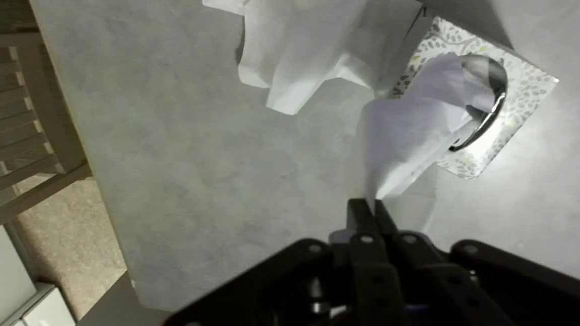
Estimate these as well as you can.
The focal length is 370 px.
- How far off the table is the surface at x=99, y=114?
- approximately 0cm
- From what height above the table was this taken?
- approximately 47cm
